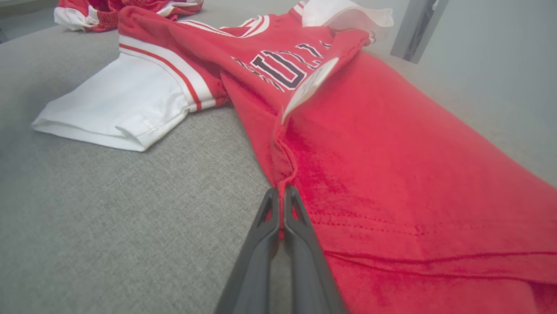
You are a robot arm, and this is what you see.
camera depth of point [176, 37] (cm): 18.1
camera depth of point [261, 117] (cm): 13.6
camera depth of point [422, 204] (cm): 10.8
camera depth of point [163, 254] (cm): 10.0
